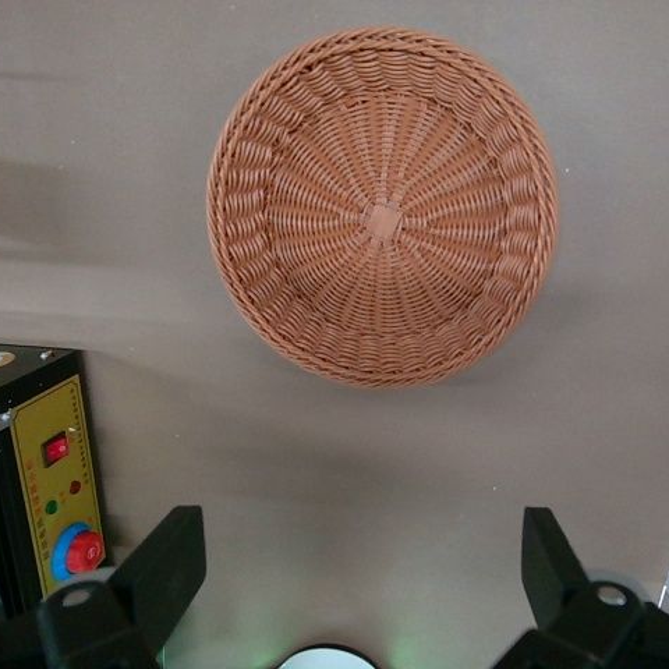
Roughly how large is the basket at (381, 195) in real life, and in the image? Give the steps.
Physical size ≈ 29.0 cm
Edge pixels: (382, 28), (382, 385)
Apparent size = 385 - 28 = 357 px
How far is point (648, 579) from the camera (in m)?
0.595
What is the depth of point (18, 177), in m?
0.515
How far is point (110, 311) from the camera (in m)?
0.549
